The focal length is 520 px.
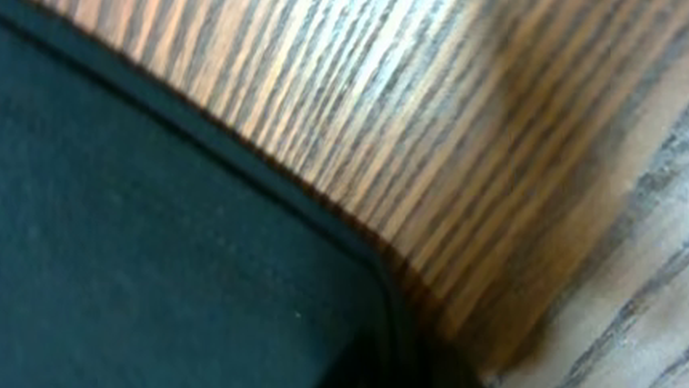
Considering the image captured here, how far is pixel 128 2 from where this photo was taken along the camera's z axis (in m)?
0.09

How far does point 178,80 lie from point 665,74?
0.255 ft

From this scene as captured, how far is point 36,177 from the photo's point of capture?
10.6cm

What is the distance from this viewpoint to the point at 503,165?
0.08 metres

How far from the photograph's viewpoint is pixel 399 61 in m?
0.08

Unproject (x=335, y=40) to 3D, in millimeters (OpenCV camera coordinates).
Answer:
(-1, -24, 81)

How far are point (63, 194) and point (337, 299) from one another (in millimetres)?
57

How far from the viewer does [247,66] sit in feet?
0.29

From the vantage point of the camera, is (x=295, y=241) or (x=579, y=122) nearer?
(x=579, y=122)

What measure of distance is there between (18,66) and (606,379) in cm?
11.9

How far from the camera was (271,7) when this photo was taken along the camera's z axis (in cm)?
8.3

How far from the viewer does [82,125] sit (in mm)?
99

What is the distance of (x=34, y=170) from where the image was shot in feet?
0.35

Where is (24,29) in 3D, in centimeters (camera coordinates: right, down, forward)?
(-5.6, -2.9, 9.7)

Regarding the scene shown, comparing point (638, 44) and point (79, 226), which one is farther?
point (79, 226)

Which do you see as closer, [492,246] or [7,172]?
[492,246]

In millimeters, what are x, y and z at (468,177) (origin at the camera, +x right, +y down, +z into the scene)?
(20, -3, 82)

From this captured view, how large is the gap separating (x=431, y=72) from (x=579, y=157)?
0.03m

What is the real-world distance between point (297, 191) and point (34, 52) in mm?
53

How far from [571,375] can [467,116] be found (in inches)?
1.97

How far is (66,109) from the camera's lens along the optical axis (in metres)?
0.10
